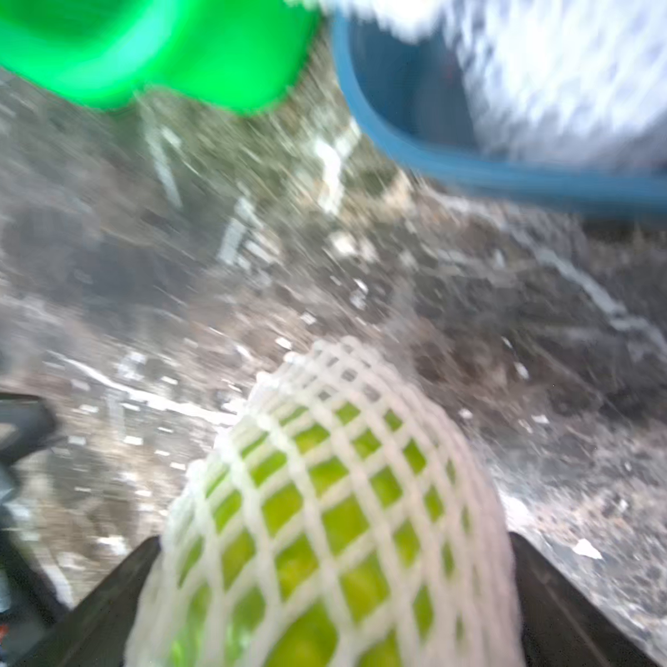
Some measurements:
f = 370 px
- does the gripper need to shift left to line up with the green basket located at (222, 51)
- Yes
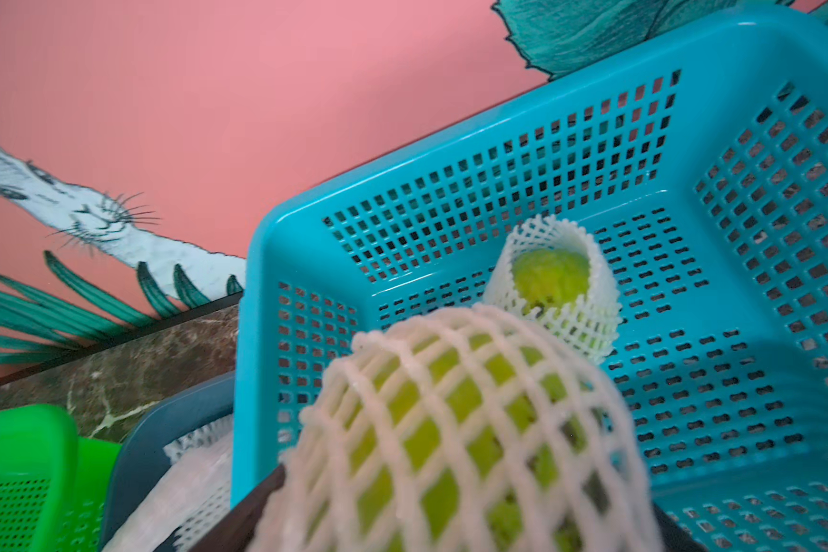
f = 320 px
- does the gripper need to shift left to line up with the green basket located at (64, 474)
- Yes
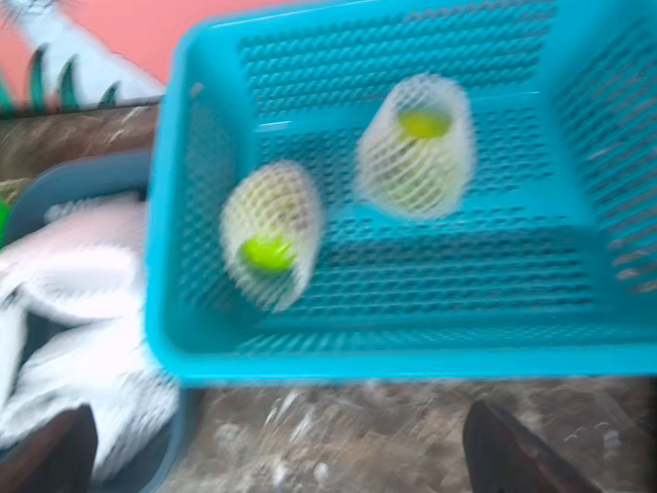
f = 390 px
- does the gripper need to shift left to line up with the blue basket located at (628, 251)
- No
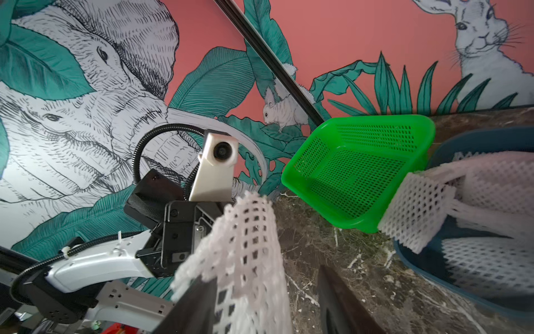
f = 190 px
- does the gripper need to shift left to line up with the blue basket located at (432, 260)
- No
